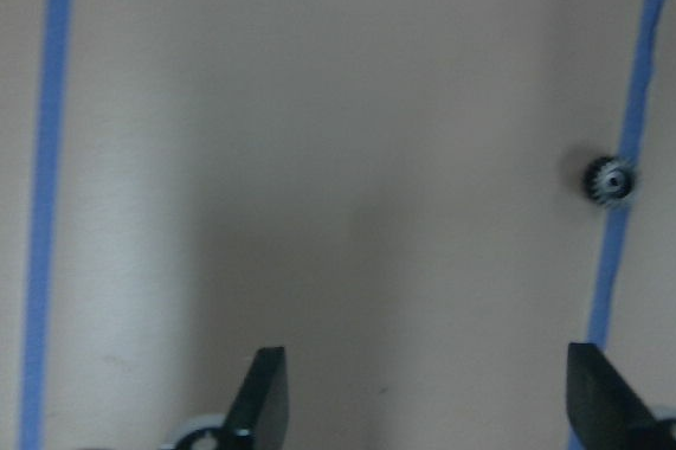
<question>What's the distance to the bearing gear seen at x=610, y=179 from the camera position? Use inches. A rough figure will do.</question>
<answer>It's about 10 inches away.</answer>
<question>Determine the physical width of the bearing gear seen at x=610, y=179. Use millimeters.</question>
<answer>The bearing gear seen at x=610, y=179: about 24 millimeters.</answer>
